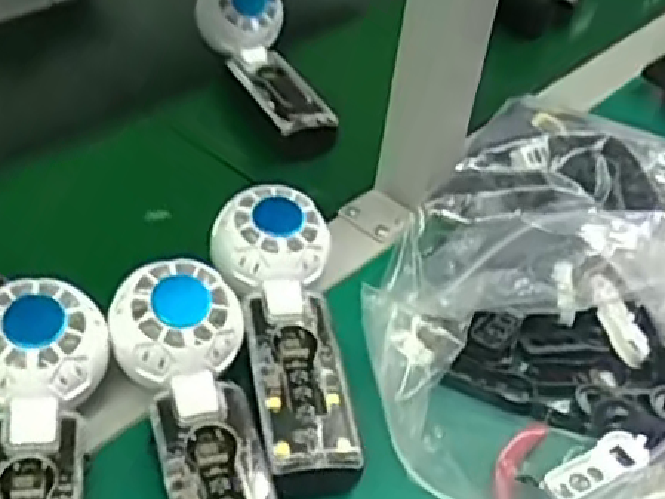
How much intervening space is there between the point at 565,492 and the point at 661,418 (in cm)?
6.5

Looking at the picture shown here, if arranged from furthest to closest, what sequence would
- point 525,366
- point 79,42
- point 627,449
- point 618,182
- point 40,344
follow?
1. point 79,42
2. point 618,182
3. point 525,366
4. point 627,449
5. point 40,344

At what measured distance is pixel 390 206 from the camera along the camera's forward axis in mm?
584

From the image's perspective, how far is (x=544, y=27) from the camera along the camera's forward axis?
0.850m

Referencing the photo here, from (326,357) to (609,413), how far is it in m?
0.147

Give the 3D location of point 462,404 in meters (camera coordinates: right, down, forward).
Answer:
(0.066, 0.079, 0.464)

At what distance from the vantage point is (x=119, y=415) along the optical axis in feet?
1.464

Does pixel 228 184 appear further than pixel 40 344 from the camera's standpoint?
Yes

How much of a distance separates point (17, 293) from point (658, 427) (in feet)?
1.023

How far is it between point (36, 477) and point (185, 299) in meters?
0.103

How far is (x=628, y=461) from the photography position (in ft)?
1.443

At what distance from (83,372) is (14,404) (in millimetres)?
33

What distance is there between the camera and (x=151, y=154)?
2.103 feet

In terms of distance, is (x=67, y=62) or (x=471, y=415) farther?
(x=67, y=62)

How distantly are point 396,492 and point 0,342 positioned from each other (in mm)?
188

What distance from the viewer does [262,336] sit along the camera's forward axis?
0.445m

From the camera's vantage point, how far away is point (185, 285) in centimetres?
42.7

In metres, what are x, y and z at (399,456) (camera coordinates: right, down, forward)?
(0.030, 0.095, 0.415)

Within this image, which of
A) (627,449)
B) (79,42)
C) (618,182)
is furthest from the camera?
(79,42)

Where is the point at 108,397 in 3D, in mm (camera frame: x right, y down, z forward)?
(-110, 73, 445)

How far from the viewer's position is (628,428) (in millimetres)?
449

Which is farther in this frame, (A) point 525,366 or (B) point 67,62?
(B) point 67,62

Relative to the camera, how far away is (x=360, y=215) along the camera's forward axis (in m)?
0.578
